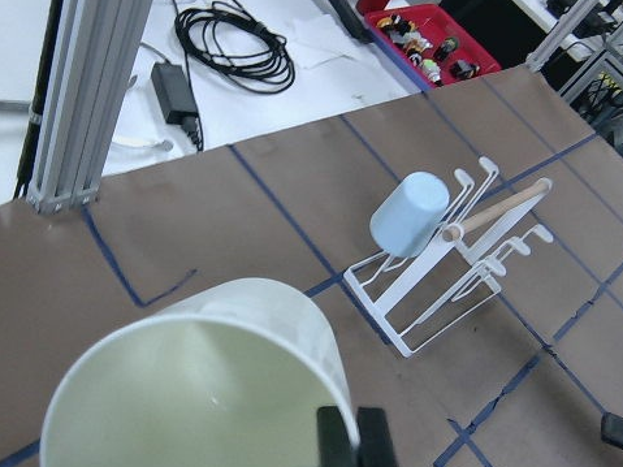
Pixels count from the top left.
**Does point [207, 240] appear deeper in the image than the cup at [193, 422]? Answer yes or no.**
Yes.

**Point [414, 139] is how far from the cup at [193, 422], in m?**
0.887 m.

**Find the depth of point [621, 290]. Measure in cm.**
103.8 cm.

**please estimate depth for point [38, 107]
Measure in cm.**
55.5 cm.

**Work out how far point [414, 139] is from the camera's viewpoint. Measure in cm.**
103.7 cm.

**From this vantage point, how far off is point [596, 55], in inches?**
74.2 in.

